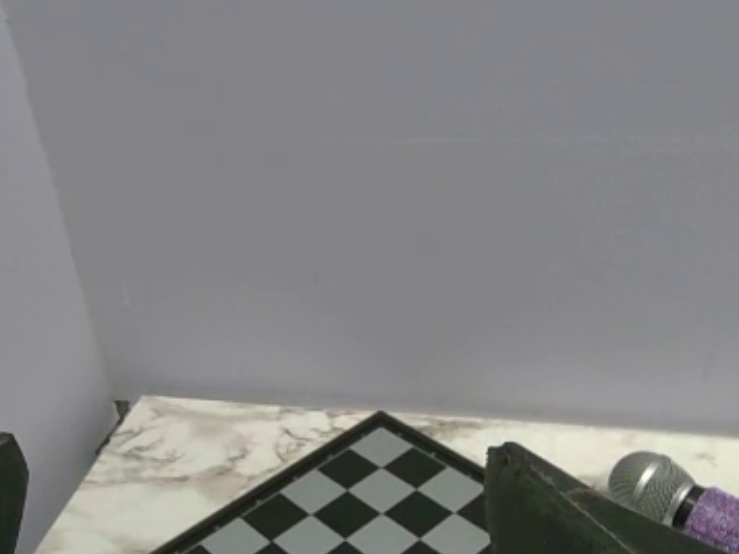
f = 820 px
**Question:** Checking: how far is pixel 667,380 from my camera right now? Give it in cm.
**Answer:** Pixel 667,380 sits 65.2cm from the camera.

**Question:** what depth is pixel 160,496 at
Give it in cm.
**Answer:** The estimated depth of pixel 160,496 from the camera is 61.6cm.

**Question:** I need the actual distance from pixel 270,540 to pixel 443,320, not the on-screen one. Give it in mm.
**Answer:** The straight-line distance between pixel 270,540 and pixel 443,320 is 225mm.

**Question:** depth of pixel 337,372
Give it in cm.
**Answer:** The camera sees pixel 337,372 at a depth of 70.3cm.

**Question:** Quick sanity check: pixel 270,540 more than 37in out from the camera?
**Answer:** Nope

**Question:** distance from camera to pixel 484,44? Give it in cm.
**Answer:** The range from the camera to pixel 484,44 is 55.9cm.

